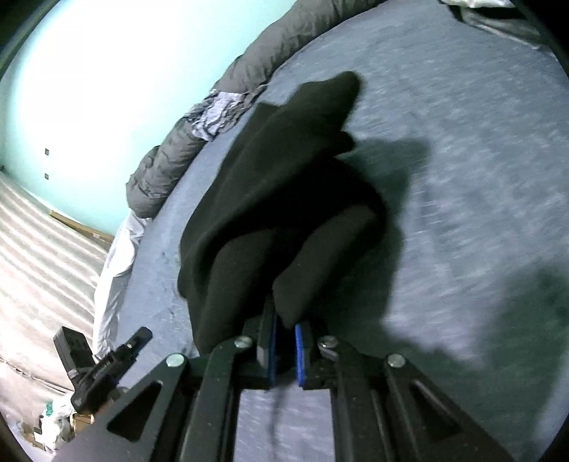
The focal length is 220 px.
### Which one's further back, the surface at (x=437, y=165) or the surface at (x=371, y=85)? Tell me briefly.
Farther: the surface at (x=371, y=85)

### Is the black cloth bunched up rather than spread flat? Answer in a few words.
Yes, it's bunched up.

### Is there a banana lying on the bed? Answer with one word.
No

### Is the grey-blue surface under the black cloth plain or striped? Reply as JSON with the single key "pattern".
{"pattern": "plain"}

